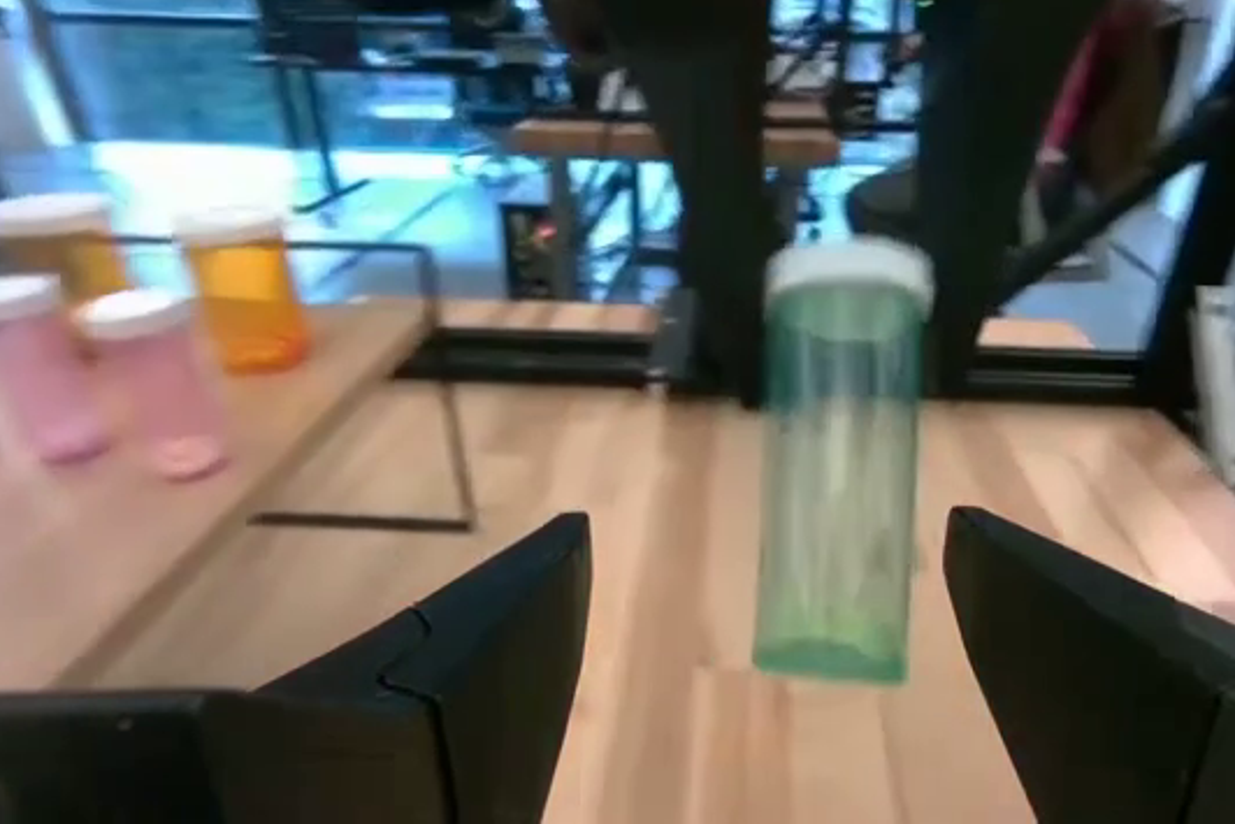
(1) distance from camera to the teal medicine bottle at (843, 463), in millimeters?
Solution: 105 millimeters
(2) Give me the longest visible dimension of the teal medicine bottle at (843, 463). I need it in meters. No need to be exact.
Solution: 0.06 meters
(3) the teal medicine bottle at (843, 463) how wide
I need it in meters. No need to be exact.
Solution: 0.02 meters
